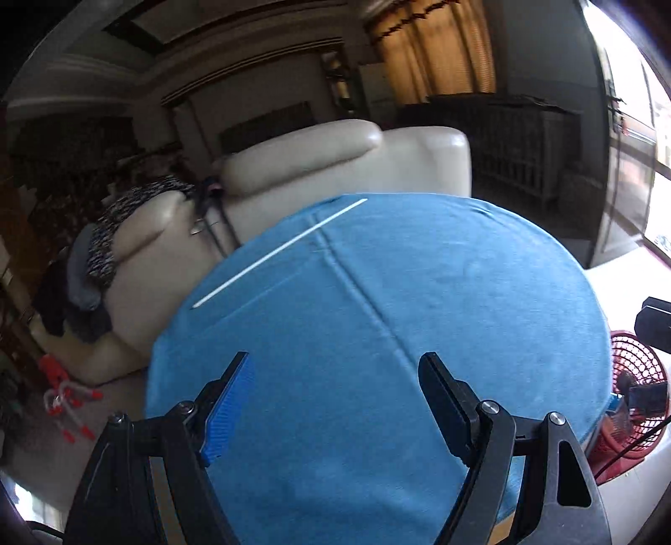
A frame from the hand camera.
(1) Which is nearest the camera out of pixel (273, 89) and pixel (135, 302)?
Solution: pixel (135, 302)
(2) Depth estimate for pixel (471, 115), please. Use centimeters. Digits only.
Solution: 166
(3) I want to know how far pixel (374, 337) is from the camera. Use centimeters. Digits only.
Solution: 35
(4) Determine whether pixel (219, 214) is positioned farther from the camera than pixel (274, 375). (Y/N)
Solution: Y
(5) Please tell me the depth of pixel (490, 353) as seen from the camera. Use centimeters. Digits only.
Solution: 28
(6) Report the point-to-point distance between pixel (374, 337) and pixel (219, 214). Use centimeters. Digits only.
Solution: 66
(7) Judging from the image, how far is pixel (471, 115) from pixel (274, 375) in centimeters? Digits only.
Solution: 248
